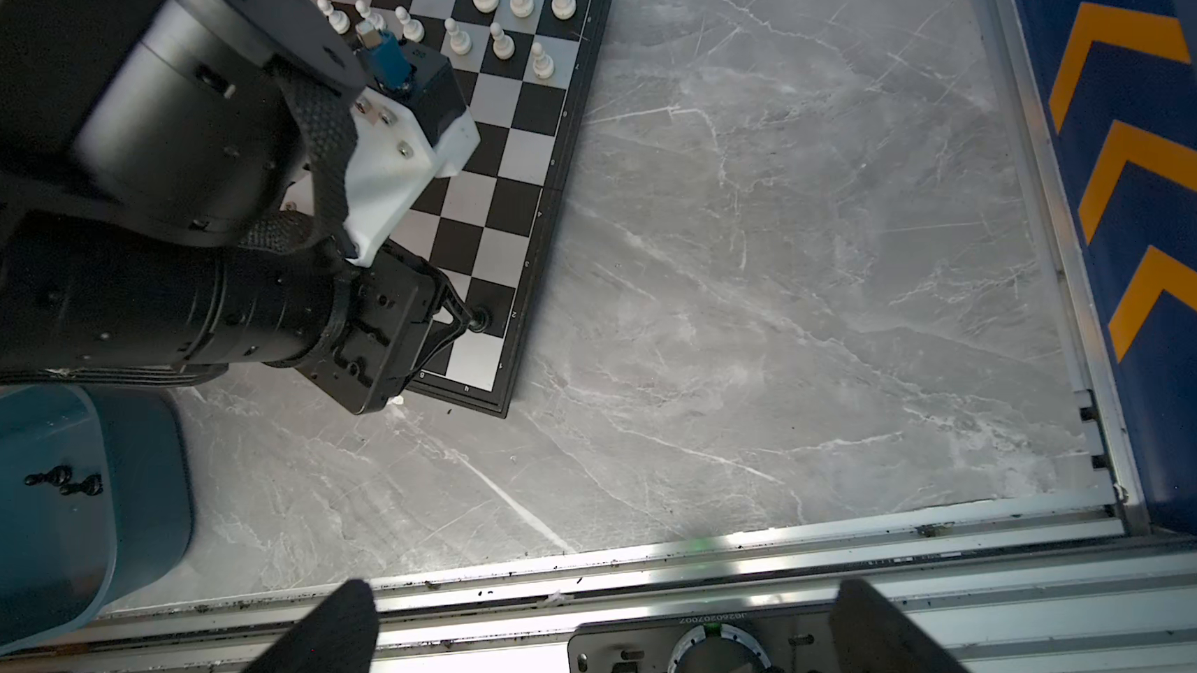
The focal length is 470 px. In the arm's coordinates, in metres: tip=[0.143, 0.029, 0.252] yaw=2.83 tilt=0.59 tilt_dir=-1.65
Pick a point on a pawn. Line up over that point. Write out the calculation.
Pawn: pixel (503, 46)
Where the gripper would land: (649, 446)
Offset right in the image ~ -0.103 m
Offset up in the image ~ 0.278 m
Image right, in the arm's axes = (cos(yaw), sin(yaw)) = (cos(2.83), sin(2.83)) = (-0.952, 0.307)
Image up, in the arm's axes = (-sin(yaw), cos(yaw)) = (-0.307, -0.952)
Move = offset right * image right + offset up * image up = -0.103 * (-0.952, 0.307) + 0.278 * (-0.307, -0.952) = (0.013, -0.296) m
Target = tip + move = (0.143, 0.029) + (0.013, -0.296) = (0.156, -0.267) m
Distance to move = sqrt(0.013**2 + (-0.296)**2) = 0.296 m
Lined up already (within 0.02 m)? 0.296 >= 0.02, so no
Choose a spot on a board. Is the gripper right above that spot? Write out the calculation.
Board: pixel (480, 223)
Where the gripper would land: (649, 446)
Offset right in the image ~ -0.121 m
Offset up in the image ~ 0.152 m
Image right, in the arm's axes = (cos(yaw), sin(yaw)) = (cos(2.83), sin(2.83)) = (-0.952, 0.307)
Image up, in the arm's axes = (-sin(yaw), cos(yaw)) = (-0.307, -0.952)
Move = offset right * image right + offset up * image up = -0.121 * (-0.952, 0.307) + 0.152 * (-0.307, -0.952) = (0.069, -0.182) m
Target = tip + move = (0.143, 0.029) + (0.069, -0.182) = (0.212, -0.153) m
Distance to move = sqrt(0.069**2 + (-0.182)**2) = 0.195 m
Lined up (within 0.02 m)? 0.195 >= 0.02, so no
